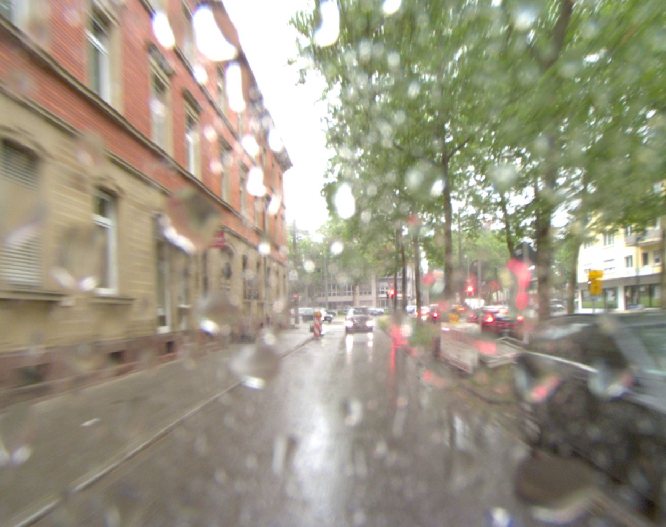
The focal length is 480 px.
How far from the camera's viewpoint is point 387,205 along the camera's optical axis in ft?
107

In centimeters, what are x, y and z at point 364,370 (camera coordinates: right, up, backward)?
(92, -300, -1317)

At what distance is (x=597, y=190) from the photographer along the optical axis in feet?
23.7

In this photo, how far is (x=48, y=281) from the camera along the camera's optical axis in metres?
8.05

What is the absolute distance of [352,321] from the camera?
32.4 metres

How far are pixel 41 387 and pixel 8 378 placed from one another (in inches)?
31.2

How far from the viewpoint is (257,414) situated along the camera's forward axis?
7738 millimetres

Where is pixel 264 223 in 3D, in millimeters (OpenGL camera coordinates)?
(-3653, 2085, -27353)

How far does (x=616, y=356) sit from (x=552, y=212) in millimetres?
4575

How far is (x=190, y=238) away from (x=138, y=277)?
2.61 meters

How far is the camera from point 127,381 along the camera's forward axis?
10182mm

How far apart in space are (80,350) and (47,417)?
182cm

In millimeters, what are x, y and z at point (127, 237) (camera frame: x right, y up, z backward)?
(-4455, 513, -10971)

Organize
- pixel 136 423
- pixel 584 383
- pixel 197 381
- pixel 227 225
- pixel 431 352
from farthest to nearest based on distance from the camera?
pixel 227 225 → pixel 431 352 → pixel 197 381 → pixel 136 423 → pixel 584 383

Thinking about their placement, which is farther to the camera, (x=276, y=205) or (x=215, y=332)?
(x=276, y=205)

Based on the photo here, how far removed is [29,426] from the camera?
6550 millimetres

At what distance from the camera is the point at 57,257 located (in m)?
8.37

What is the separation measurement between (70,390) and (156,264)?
5795 millimetres

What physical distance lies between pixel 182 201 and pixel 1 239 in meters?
7.09

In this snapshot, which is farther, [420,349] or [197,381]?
[420,349]

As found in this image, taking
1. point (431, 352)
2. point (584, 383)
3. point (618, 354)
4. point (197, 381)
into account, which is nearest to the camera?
point (618, 354)

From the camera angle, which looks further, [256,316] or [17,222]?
[256,316]

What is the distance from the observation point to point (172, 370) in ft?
39.2
